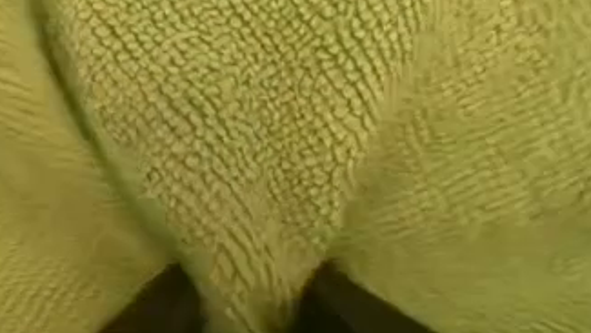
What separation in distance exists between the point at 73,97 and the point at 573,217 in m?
0.09

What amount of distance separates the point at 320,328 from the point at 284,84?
39 millimetres

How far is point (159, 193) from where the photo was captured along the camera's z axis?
9.5 cm

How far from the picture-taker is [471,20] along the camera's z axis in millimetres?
111

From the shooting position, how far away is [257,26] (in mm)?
98

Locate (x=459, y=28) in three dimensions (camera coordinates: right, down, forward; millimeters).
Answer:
(28, -24, 109)

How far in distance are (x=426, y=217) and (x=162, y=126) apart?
0.05 meters

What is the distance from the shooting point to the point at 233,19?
0.10m

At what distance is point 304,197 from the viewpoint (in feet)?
0.33

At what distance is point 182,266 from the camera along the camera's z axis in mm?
100

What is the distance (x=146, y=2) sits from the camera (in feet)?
0.31

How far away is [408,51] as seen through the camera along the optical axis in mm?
103

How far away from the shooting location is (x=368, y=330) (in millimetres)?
80

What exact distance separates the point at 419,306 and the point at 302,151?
0.03 m

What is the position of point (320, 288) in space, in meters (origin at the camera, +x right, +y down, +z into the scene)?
(0.004, 0.019, 0.095)

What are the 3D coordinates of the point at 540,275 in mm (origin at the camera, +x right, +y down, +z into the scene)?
(44, 20, 115)

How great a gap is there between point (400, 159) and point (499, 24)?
3.0cm
